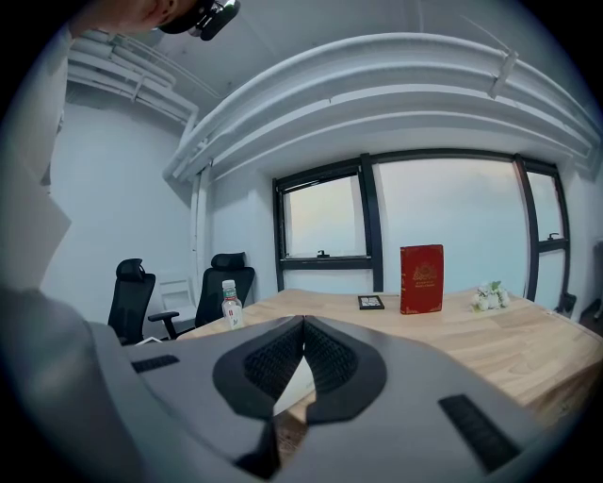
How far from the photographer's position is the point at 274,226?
140.5cm

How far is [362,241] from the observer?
1.139 metres

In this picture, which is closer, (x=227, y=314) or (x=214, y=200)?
(x=227, y=314)

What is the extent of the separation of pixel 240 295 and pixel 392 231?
50.99 inches

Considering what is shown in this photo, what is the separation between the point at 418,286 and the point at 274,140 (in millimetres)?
1447

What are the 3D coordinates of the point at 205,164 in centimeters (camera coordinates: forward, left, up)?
(118.8, 100.1, 79.4)

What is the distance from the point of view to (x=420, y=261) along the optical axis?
45.8cm

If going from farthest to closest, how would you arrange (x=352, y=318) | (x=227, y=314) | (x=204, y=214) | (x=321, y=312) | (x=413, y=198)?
(x=204, y=214)
(x=413, y=198)
(x=321, y=312)
(x=352, y=318)
(x=227, y=314)

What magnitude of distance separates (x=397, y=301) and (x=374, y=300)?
0.378 feet

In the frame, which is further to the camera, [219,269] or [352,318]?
[219,269]

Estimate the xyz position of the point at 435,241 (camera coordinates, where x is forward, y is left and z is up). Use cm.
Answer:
(87.3, -103.1, -0.1)

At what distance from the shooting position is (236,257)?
1.171 meters

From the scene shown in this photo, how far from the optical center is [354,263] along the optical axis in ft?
3.629

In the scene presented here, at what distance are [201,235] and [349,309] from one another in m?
1.457

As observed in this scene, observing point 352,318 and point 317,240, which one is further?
point 317,240

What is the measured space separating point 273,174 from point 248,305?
50.30 inches

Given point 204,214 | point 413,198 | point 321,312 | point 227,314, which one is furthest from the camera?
point 204,214

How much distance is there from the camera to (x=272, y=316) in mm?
583

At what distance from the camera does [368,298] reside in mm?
682

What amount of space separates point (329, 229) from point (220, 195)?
1262 millimetres

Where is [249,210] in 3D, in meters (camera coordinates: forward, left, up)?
(1.226, 0.491, 0.281)

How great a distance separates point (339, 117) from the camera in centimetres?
87.0

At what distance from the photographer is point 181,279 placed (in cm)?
136.7
